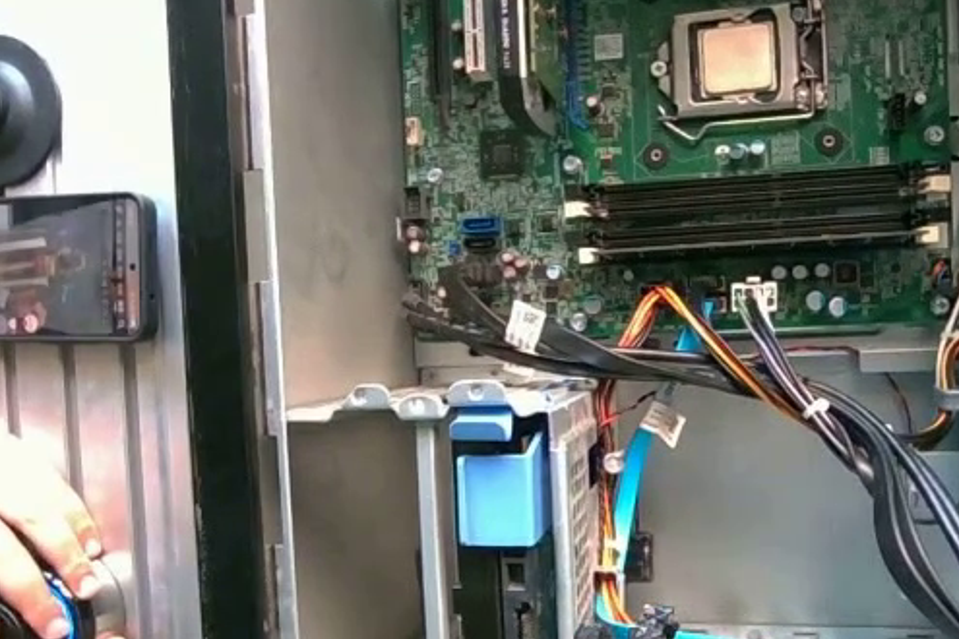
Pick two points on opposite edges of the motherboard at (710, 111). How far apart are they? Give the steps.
True span: about 24.3 cm
Opposite edges: (405, 111), (948, 111)
Apparent span = 948 - 405 = 543 px
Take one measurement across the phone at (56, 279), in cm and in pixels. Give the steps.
True span: about 7.8 cm
Opposite edges: (56, 196), (56, 341)
Apparent span = 341 - 196 = 145 px
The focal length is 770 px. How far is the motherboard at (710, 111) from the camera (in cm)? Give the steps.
Distance from the camera = focal length * true span / apparent span = 770 * 24.3 / 543 = 34.5 cm
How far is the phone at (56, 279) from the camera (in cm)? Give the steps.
Distance from the camera = focal length * true span / apparent span = 770 * 7.8 / 145 = 41.4 cm
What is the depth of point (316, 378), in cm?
28.7
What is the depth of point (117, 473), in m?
0.423
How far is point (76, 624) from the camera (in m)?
0.404
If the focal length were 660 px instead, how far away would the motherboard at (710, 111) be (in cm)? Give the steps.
Distance from the camera = focal length * true span / apparent span = 660 * 24.3 / 543 = 29.5 cm
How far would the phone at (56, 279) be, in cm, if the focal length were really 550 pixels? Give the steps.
Distance from the camera = focal length * true span / apparent span = 550 * 7.8 / 145 = 29.6 cm
